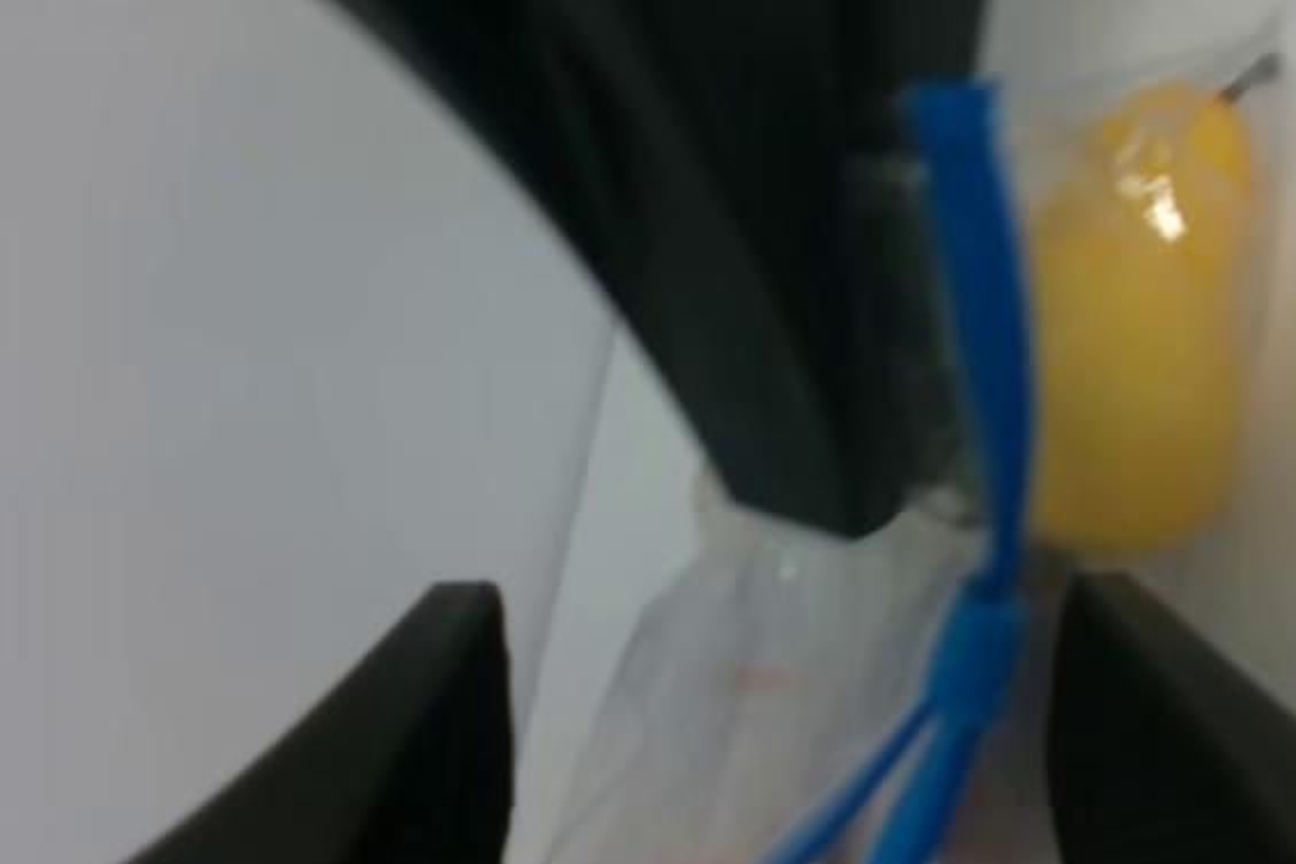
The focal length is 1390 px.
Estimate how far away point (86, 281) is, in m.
0.421
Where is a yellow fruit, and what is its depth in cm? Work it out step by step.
Pixel: (1140, 237)
Endpoints: (1140, 95), (1140, 550)
Size in the image = 550 − 95 = 455 px
Actual size ≈ 7.4 cm
Distance = focal length × actual size ÷ size in the image = 1390 × 7.4 ÷ 455 = 22.6 cm
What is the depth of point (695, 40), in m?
0.101
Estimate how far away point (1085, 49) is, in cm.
31.4
